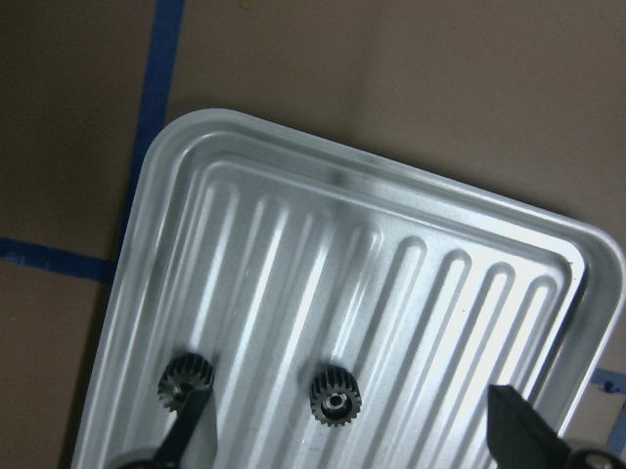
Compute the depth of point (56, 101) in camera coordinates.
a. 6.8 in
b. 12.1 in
a.

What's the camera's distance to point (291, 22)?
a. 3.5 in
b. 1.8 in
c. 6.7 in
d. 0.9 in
c.

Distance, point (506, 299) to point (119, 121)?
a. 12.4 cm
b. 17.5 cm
b.

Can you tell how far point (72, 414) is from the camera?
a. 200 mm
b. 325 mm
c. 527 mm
a.

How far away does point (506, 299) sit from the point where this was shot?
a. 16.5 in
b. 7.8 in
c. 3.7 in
b.

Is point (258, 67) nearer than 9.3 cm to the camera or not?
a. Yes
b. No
b.

